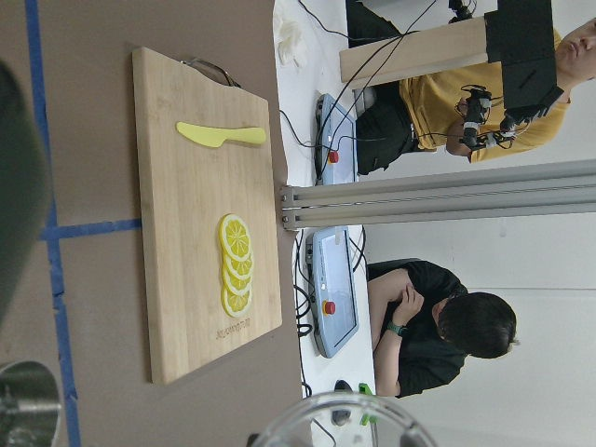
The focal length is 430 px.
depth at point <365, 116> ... 156.5 cm.
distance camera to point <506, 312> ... 132.2 cm.
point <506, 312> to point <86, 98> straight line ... 131.1 cm.
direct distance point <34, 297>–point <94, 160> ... 12.5 cm.
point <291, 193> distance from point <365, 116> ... 99.9 cm.
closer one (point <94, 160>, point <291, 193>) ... Point <94, 160>.
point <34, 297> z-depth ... 32.6 cm.
